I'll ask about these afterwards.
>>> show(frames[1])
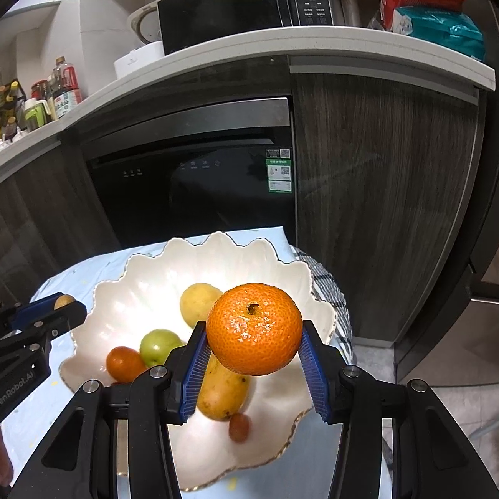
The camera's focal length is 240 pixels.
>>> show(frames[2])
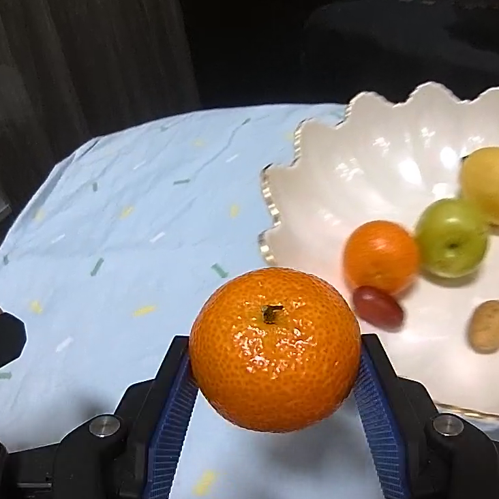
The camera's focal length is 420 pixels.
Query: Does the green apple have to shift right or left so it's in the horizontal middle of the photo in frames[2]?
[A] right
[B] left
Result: B
